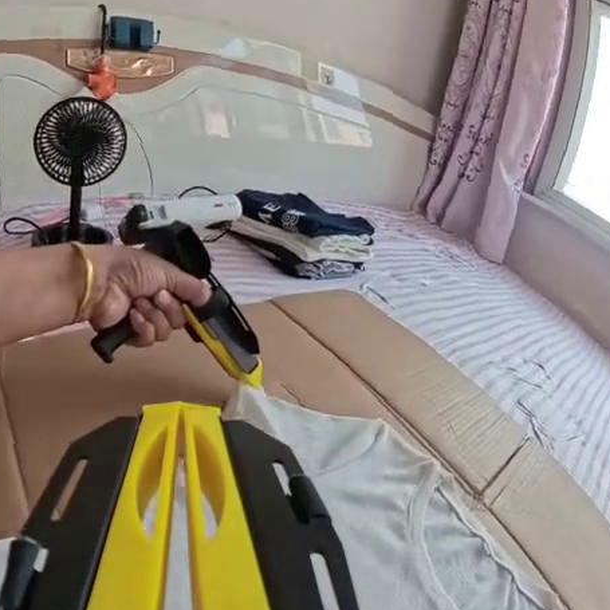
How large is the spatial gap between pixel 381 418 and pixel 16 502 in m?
0.56

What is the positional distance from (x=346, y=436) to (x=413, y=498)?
136mm

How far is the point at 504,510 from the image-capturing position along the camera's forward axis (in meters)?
0.55

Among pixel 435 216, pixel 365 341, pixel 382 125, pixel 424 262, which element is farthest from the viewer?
pixel 435 216

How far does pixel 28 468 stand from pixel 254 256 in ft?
2.90

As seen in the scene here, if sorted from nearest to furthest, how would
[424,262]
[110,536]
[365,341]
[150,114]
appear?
[110,536], [365,341], [150,114], [424,262]

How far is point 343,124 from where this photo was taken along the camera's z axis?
1.86 metres

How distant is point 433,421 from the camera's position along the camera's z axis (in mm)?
683

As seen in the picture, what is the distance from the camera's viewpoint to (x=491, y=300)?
1.61 m

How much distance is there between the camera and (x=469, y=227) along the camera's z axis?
2.42m

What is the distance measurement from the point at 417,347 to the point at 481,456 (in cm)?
32.3

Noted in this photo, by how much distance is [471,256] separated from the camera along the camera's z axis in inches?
84.94

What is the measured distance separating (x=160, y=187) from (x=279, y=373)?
940 millimetres

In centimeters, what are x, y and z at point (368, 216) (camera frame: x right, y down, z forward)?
(32.9, -44.7, 198.3)

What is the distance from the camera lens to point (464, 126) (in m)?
2.25

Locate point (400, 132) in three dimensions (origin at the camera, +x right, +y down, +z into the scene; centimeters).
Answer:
(58.7, -99.5, 217.4)

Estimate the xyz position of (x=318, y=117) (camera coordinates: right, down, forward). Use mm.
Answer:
(107, -859, 1725)

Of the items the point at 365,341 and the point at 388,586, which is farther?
the point at 365,341

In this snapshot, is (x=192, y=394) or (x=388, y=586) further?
(x=192, y=394)

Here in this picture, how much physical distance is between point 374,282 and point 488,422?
0.62 metres

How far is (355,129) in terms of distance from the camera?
6.314 feet

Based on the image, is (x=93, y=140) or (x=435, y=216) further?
(x=435, y=216)

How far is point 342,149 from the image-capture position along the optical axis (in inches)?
75.00
